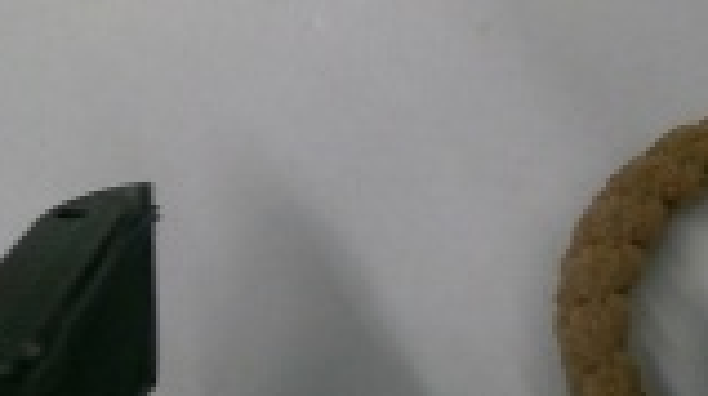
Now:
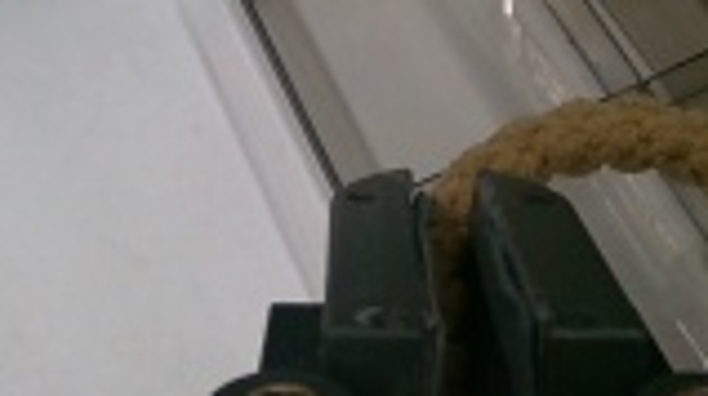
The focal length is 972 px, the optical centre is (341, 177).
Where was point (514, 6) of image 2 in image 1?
out of view
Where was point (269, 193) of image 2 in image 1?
out of view
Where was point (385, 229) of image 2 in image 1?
on the gripper
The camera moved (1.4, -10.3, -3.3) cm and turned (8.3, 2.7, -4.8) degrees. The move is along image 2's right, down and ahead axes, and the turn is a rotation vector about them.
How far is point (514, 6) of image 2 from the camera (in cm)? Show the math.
Match in image 1: out of view, so can't triangulate
Depth ≈ 22.9 cm
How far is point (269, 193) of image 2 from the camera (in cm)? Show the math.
Match in image 1: out of view, so can't triangulate
Depth ≈ 21.3 cm
